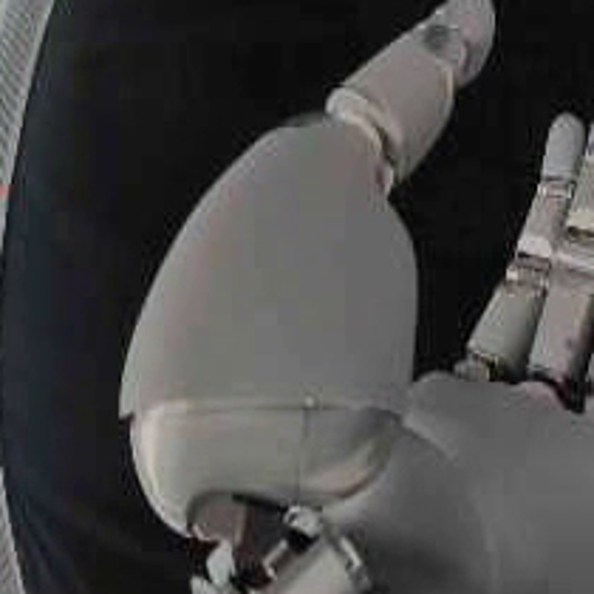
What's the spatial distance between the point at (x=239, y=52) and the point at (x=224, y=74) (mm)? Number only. 52
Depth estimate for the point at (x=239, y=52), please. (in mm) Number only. 816
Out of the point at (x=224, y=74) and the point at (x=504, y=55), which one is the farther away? point at (x=224, y=74)
